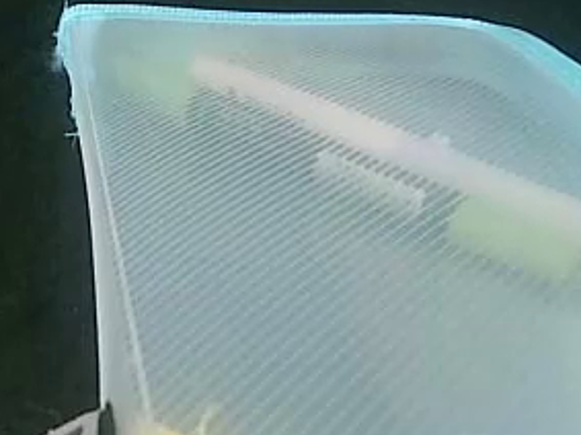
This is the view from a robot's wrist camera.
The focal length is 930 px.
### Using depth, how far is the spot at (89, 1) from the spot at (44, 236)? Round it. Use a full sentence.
The vector from the spot at (89, 1) to the spot at (44, 236) has a length of 8cm.

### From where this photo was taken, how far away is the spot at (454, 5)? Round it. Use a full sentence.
Relative to the camera, the spot at (454, 5) sits at a depth of 32cm.

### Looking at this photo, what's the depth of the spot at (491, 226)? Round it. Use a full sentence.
The camera's distance to the spot at (491, 226) comes out to 25cm.

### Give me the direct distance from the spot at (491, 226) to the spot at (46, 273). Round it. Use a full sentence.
The estimated distance from the spot at (46, 273) to the spot at (491, 226) is 13cm.

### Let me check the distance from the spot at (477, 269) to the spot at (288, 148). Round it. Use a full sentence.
Between the spot at (477, 269) and the spot at (288, 148), the distance is 6cm.

